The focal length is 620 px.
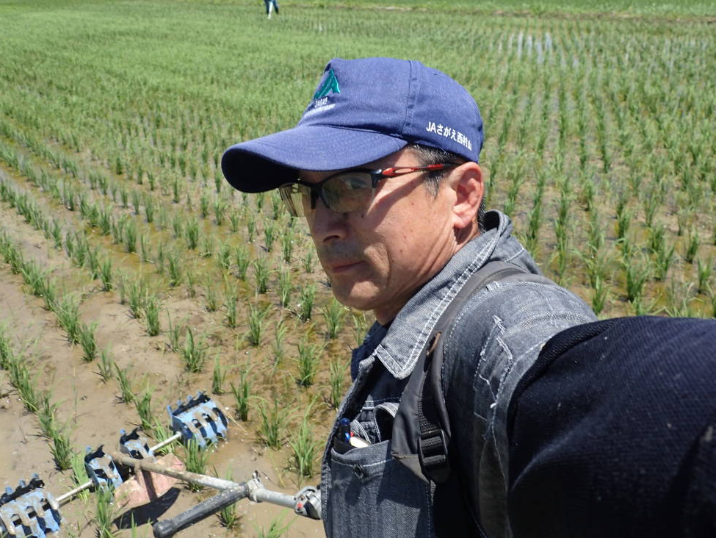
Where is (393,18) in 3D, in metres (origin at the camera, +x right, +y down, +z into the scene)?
(1.08, -7.64, 18.75)

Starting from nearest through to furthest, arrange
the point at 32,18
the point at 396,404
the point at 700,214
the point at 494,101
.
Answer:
1. the point at 396,404
2. the point at 700,214
3. the point at 494,101
4. the point at 32,18

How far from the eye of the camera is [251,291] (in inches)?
154

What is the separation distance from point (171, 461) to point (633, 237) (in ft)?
10.7

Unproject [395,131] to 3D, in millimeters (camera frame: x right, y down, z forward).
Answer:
(70, -255, 1148)

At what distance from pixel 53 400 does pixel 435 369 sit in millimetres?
2684

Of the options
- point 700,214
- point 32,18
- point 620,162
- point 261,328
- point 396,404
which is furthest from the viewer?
point 32,18

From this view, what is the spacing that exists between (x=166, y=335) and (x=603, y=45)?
11.5 metres

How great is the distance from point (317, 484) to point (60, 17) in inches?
928

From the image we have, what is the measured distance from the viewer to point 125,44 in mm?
14493

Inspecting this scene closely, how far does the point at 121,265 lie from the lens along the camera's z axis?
14.2 feet

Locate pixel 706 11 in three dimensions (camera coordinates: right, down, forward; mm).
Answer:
(9362, -6921, 16359)

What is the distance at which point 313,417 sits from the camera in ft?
9.35

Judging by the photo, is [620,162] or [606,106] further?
[606,106]

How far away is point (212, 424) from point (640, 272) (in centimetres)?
249

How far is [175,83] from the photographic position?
385 inches

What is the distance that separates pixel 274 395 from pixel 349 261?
1.85 metres

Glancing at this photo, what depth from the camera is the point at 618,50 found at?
455 inches

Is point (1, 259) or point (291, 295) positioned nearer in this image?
point (291, 295)

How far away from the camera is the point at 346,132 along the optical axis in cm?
117

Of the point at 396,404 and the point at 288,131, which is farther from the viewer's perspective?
the point at 288,131

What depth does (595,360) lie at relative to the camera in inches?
22.7

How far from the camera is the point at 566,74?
9.40 m
